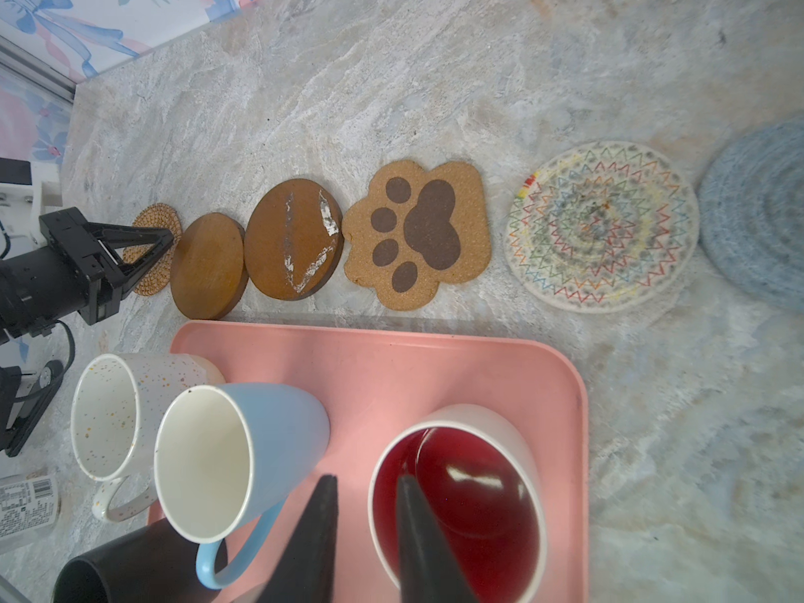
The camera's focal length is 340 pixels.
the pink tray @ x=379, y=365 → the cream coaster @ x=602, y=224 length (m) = 0.181
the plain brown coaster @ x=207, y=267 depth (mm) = 366
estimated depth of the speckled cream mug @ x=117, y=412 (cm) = 30.7
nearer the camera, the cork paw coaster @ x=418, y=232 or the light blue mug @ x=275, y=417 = light blue mug
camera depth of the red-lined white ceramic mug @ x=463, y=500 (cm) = 22.8
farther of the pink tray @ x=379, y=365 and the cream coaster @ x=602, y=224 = pink tray
